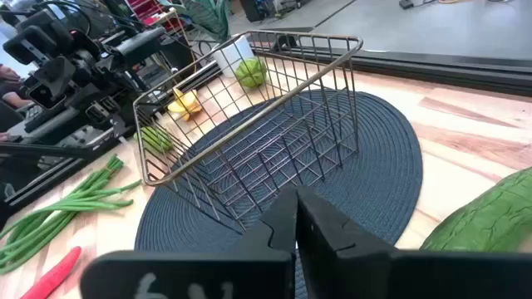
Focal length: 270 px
range to the basket at pixel (252, 140): 42.0 cm.
the basket at pixel (252, 140) horizontal side vs hand: Left.
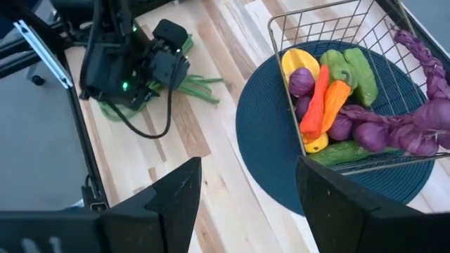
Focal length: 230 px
range to the orange pepper at pixel (313, 118): 35.6 cm.
the orange pepper at pixel (313, 118) horizontal side vs hand: Right.
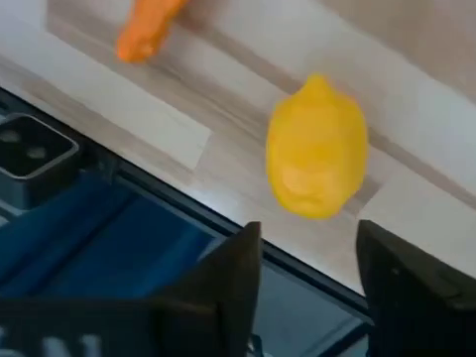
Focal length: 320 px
range to the yellow lemon at pixel (316, 137): 13.3 cm.
the orange pepper at pixel (158, 16) horizontal side vs hand: Left.
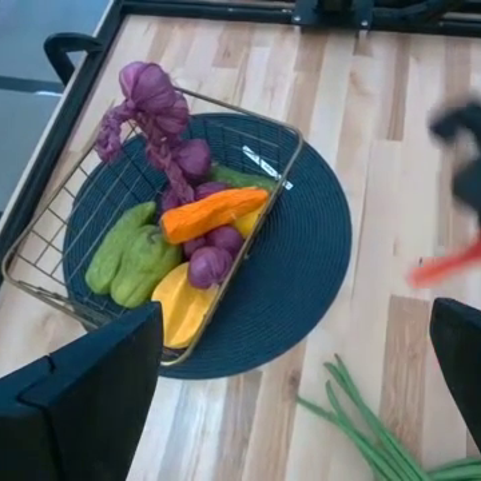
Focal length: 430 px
range to the green fruit at pixel (106, 262): 51.6 cm.
the yellow fruit at pixel (186, 301) horizontal side vs hand: Left.
